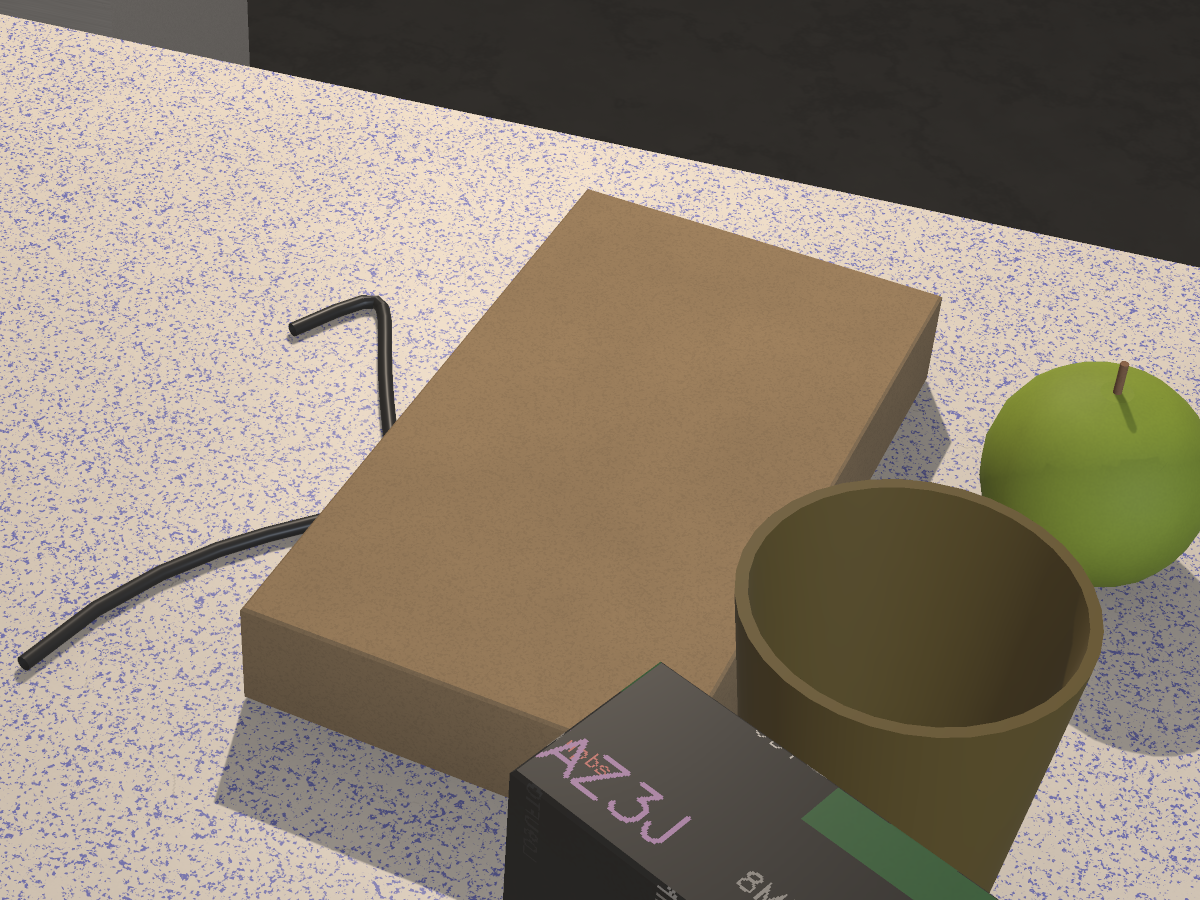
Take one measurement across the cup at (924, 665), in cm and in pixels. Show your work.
True size ~ 7.9 cm
Edges: (736, 577), (1064, 730)
Apparent size = sqrt((1064 - 736)**2 + (730 - 577)**2) = 362 px
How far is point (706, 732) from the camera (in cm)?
40.6
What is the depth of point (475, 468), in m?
0.66
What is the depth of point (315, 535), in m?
0.64
